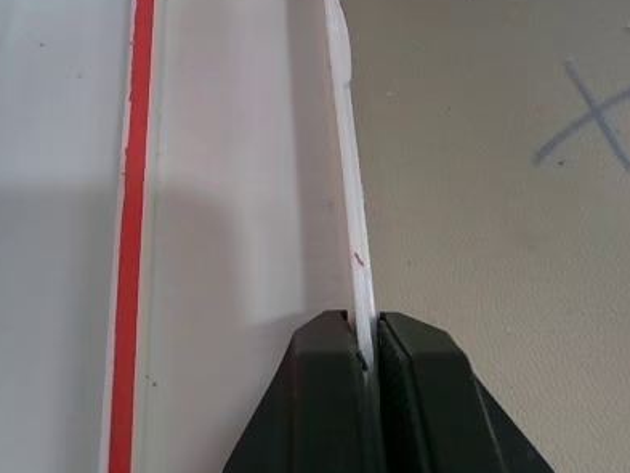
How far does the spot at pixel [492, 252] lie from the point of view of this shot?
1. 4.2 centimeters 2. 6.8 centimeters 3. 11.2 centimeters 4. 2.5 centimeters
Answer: 3
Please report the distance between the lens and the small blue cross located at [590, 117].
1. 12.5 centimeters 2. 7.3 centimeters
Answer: 1
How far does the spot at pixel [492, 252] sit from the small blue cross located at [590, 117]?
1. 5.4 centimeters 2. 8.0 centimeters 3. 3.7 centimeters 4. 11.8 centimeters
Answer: 3
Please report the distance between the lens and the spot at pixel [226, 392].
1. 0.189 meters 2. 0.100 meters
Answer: 2
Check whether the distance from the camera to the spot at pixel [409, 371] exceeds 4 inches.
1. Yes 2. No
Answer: 2
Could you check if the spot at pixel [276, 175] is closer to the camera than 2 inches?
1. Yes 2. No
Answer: 2
